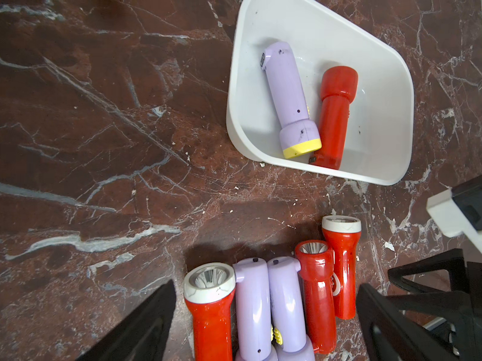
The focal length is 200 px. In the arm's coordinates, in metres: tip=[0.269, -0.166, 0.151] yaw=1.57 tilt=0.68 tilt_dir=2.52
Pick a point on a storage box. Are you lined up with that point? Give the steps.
Storage box: at (384, 93)
Spot straight below the gripper: (210, 237)
Offset right in the image ≈ 0.239 m
Offset up in the image ≈ 0.181 m
Image right, in the arm's axes = (cos(yaw), sin(yaw)) = (cos(1.57), sin(1.57)) = (0.001, 1.000)
Image up, in the arm's axes = (-sin(yaw), cos(yaw)) = (-1.000, 0.001)
Move = offset right × image right + offset up × image up = 0.239 × (0.001, 1.000) + 0.181 × (-1.000, 0.001) = (-0.181, 0.239) m
New position = tip + move = (0.269, -0.166) + (-0.181, 0.239) = (0.088, 0.073) m
Distance to move = √((-0.181)² + 0.239²) = 0.300 m
Lined up (within 0.02 m)? 0.300 ≥ 0.02, so no
